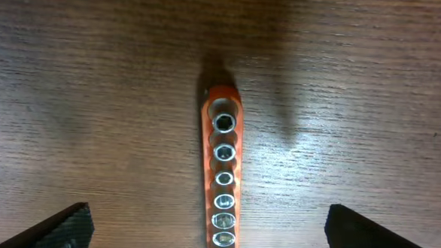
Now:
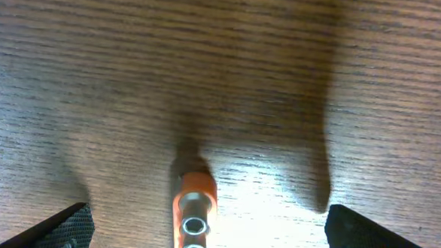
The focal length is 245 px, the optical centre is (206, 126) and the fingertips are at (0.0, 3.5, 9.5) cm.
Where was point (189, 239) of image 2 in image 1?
[219, 138]
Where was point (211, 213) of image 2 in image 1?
[238, 117]
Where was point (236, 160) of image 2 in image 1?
[260, 71]
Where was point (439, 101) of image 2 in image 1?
out of view
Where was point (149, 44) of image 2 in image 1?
out of view
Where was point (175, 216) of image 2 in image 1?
[204, 127]
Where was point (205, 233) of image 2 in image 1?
[234, 131]
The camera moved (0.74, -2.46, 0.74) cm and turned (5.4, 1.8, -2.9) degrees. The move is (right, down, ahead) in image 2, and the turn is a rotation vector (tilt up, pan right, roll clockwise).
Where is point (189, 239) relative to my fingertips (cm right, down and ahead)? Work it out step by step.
Match in image 1: (219, 138)
Lens distortion: small
With the camera's turn undone = (219, 138) rotated by (-5.4, -1.8, 2.9) degrees = (210, 162)
Disparity in y = 162 - 239 = -77 px
Pixels from centre = 162 - 126 = 36 px
Depth = (focal length * move down - pixels from centre * move ahead) / disparity = (245 * (-2.46) - 36 * 0.74) / (-77) = (-602.7 - 26.64) / (-77) = -629.34 / (-77) = 8.2 cm
Right of the camera = (x - centre x) * depth / focal length = (189 - 206) * 8.2 / 245 = -0.6 cm
Down from the camera = (y - centre y) * depth / focal length = (239 - 126) * 8.2 / 245 = 3.8 cm
From the fingertips = (right, down, depth) - fingertips = (-0.6, 3.8, 8.2) - (0.0, 3.5, 9.5) = (-0.6, 0.3, -1.3) cm
Between the fingers? yes
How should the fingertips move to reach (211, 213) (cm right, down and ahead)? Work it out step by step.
Match in image 1: (238, 117)
Lens distortion: small
With the camera's turn undone = (238, 117) rotated by (-5.4, -1.8, 2.9) degrees = (230, 142)
Disparity in y = 142 - 213 = -71 px
Pixels from centre = 142 - 126 = 16 px
Depth = (focal length * move down - pixels from centre * move ahead) / disparity = (245 * (-2.46) - 16 * 0.74) / (-71) = (-602.7 - 11.84) / (-71) = -614.54 / (-71) = 8.7 cm
Right of the camera = (x - centre x) * depth / focal length = (211 - 206) * 8.7 / 245 = 0.2 cm
Down from the camera = (y - centre y) * depth / focal length = (213 - 126) * 8.7 / 245 = 3.1 cm
From the fingertips = (right, down, depth) - fingertips = (0.2, 3.1, 8.7) - (0.0, 3.5, 9.5) = (0.2, -0.4, -0.8) cm
Between the fingers? yes
